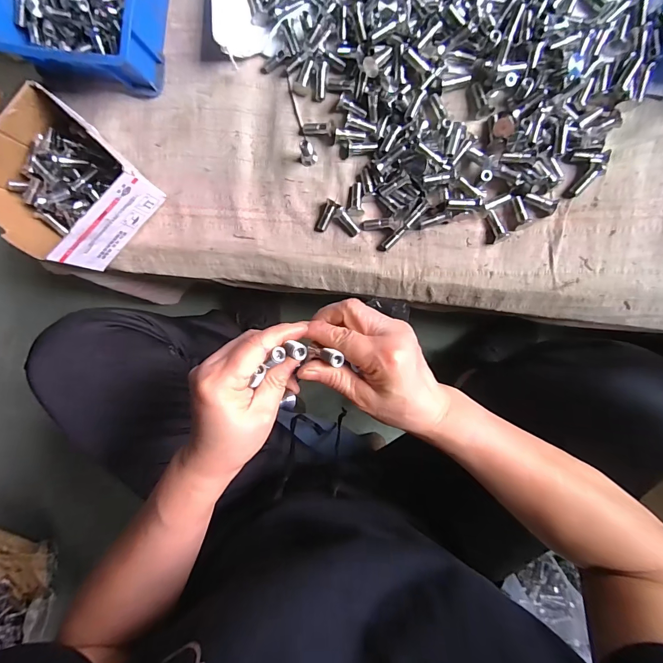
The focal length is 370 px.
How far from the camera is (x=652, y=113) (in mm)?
392

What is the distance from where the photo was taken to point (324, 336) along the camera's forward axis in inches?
10.59

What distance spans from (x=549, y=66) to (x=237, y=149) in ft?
1.162

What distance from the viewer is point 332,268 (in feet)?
1.423

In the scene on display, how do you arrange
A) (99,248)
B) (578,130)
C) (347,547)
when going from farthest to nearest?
(99,248) → (578,130) → (347,547)

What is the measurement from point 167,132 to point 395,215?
30.2 cm

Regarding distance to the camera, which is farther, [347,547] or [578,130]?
[578,130]

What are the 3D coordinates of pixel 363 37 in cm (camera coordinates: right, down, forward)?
(3.5, -32.1, 39.6)

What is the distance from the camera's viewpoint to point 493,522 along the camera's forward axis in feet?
1.196

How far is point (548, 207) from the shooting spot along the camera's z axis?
0.398m

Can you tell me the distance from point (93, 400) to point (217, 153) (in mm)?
314

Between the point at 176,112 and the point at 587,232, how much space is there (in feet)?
1.652

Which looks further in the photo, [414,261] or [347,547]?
[414,261]

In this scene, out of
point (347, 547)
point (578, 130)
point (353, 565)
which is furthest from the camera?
point (578, 130)

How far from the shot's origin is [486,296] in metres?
0.436

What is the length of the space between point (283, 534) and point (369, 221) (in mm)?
330

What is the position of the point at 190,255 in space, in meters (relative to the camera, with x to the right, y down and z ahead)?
(-0.177, -0.095, 0.455)

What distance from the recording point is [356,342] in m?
0.259

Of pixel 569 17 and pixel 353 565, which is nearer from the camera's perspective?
pixel 353 565

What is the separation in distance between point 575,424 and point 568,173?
0.267 m

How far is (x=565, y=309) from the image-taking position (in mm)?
428

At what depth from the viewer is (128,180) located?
0.380 metres

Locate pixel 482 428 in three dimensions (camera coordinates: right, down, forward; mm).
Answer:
(117, 75, 284)
